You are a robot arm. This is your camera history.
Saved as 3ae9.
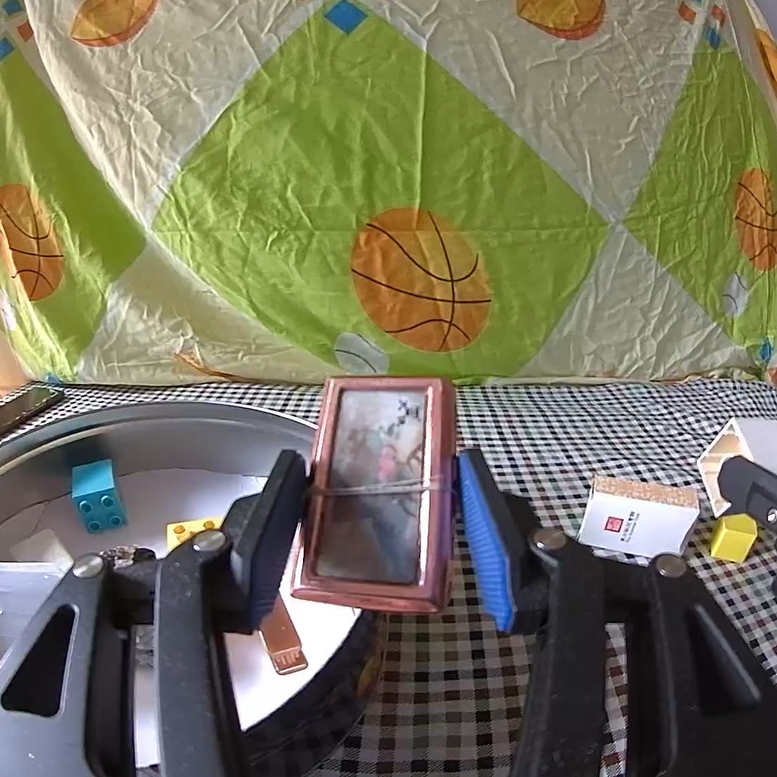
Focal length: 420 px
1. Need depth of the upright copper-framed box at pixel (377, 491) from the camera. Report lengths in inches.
4.4 inches
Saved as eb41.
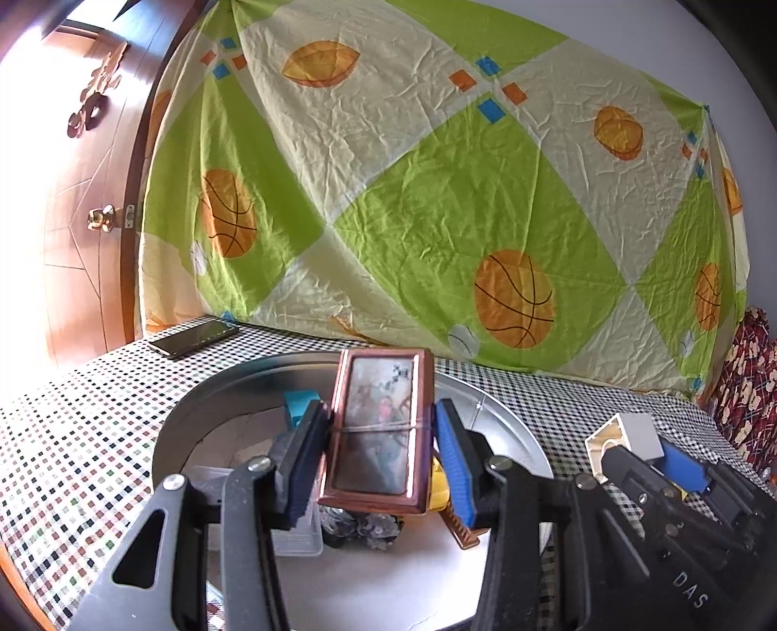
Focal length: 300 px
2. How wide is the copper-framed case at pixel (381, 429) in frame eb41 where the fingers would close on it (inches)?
1.6 inches
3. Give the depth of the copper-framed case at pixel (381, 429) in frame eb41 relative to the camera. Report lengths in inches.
4.4 inches
